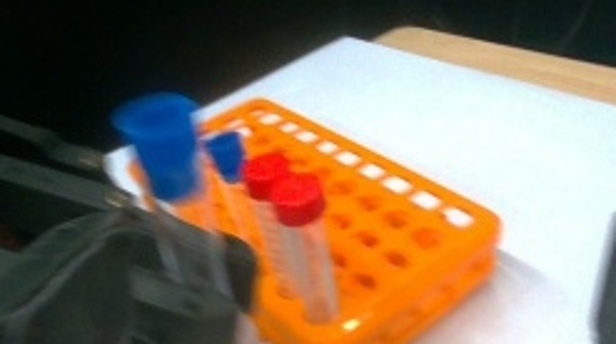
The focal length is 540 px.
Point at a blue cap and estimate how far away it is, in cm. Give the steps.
Position in the image: (153, 115)
Opposite edges: (153, 96), (157, 198)
Span in the image = sqrt((157 - 153)**2 + (198 - 96)**2) = 102 px
Physical span ~ 2.3 cm
Depth = focal length * physical span / span in the image = 540 * 2.3 / 102 = 12.2 cm
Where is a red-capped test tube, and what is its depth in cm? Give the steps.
Position in the image: (295, 195)
Opposite edges: (283, 253), (327, 245)
Span in the image = sqrt((327 - 283)**2 + (253 - 245)**2) = 45 px
Physical span ~ 1.8 cm
Depth = focal length * physical span / span in the image = 540 * 1.8 / 45 = 21.6 cm
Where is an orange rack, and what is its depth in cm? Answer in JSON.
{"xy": [412, 238], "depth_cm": 28.0}
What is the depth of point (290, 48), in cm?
136.8
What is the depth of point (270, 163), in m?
0.215
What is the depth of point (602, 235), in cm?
31.8
